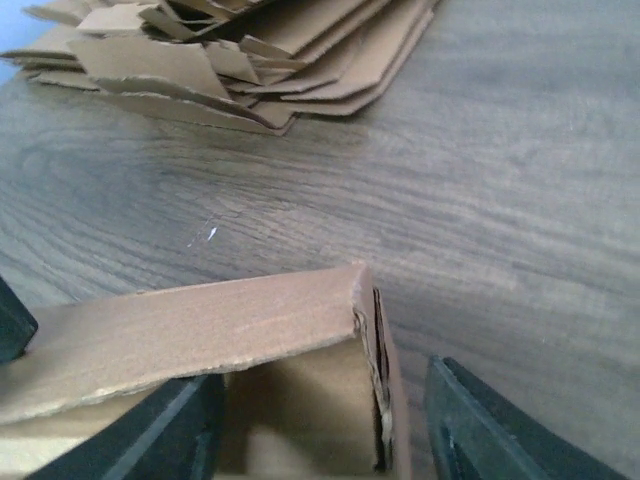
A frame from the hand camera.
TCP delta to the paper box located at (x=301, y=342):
0.005 metres left, 0.019 metres up, 0.009 metres back
